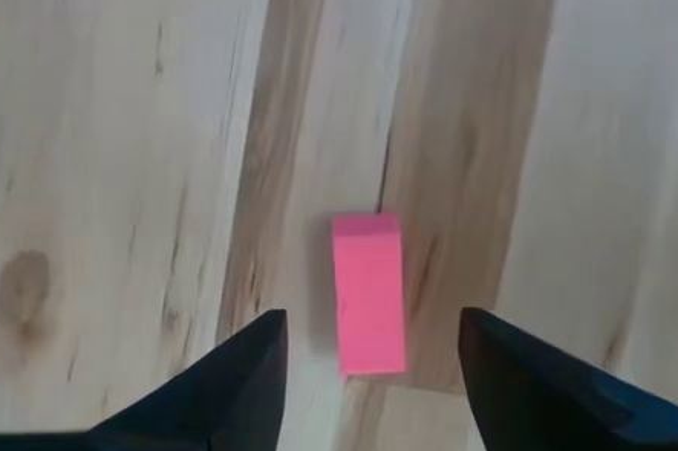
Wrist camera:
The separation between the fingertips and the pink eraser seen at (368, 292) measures 4.5 centimeters.
